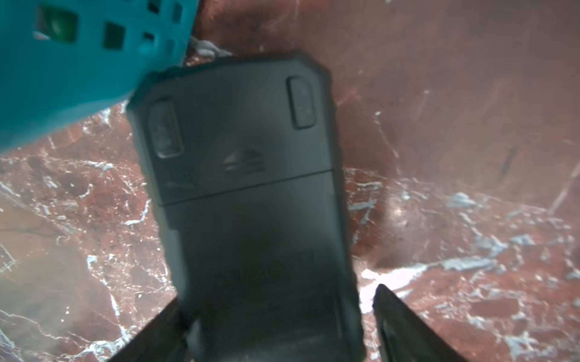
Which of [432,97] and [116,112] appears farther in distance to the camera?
[116,112]

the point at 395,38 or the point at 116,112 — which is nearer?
the point at 395,38

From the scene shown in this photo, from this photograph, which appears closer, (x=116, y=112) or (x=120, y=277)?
(x=116, y=112)

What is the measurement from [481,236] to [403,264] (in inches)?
1.41

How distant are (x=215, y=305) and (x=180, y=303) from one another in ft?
0.04

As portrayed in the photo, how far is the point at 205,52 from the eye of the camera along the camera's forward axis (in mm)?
90

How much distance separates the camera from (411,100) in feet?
0.27

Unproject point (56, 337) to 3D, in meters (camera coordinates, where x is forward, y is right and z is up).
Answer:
(0.194, -0.218, -0.142)

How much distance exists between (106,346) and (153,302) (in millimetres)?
89

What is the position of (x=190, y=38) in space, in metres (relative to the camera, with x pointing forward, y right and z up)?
(0.089, -0.041, 0.057)

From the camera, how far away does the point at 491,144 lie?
8.2 cm

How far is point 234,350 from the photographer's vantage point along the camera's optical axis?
72 mm

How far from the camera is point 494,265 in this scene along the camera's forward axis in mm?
97

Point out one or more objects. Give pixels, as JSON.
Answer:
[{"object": "black multimeter", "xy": [248, 188]}]

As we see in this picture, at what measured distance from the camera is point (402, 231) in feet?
0.33

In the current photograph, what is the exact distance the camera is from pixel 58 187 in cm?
13.2

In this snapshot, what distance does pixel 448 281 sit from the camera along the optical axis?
0.10 metres

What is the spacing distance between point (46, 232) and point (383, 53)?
238 mm
